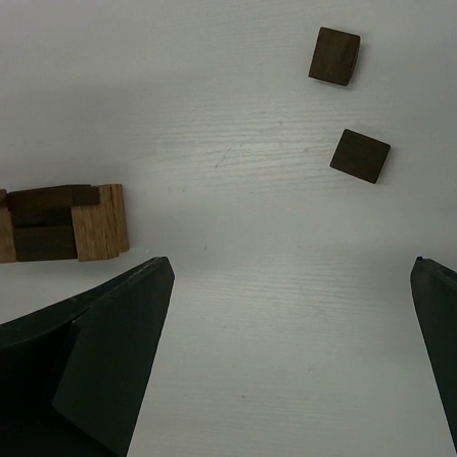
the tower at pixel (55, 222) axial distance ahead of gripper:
0.126 m.
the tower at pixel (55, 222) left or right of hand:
Left.
